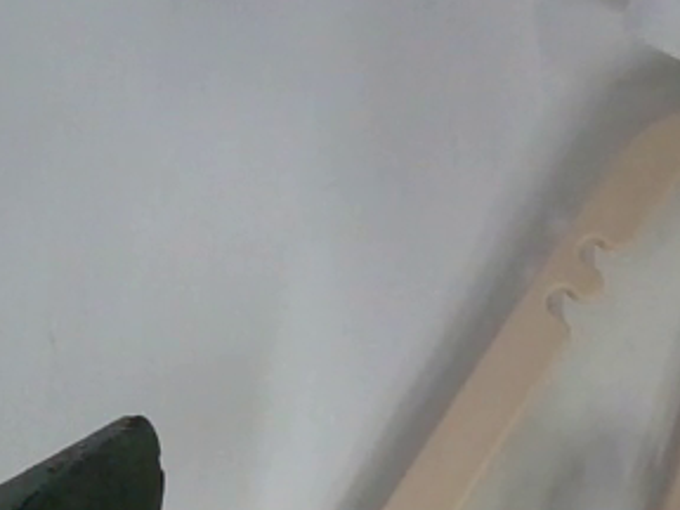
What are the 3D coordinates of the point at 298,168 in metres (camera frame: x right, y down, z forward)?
(-0.010, -0.022, 0.266)

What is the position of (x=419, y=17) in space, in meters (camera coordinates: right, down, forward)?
(0.022, -0.063, 0.275)

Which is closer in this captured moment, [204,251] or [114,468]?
[114,468]

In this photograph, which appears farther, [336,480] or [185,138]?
[185,138]

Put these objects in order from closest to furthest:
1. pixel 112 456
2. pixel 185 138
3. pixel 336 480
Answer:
pixel 112 456
pixel 336 480
pixel 185 138

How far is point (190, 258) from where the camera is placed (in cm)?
26.1

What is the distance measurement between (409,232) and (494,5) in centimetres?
6.8

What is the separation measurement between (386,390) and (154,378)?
0.185ft

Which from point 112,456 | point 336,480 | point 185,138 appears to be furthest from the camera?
point 185,138

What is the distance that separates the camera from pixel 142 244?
263 millimetres

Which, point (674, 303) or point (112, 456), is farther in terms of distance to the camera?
point (674, 303)

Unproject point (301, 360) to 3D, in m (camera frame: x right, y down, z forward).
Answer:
(-0.009, 0.026, 0.252)

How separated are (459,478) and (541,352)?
3.7 cm

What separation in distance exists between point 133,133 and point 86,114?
0.013 metres

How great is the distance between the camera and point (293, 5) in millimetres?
279

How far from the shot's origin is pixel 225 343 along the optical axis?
254 millimetres

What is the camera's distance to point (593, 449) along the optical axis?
23.9cm

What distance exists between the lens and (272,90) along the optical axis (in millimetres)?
273

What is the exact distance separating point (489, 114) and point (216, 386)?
0.099 metres

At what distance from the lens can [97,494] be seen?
127 mm

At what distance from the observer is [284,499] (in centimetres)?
24.3

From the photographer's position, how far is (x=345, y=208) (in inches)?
10.31
